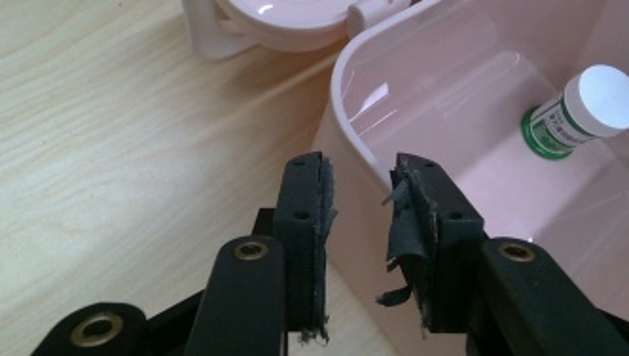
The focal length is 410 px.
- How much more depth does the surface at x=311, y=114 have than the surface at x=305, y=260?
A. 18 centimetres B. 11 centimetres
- A.
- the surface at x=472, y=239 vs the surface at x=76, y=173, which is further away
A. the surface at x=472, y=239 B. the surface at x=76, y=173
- B.
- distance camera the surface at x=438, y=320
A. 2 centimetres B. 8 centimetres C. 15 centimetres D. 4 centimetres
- B.
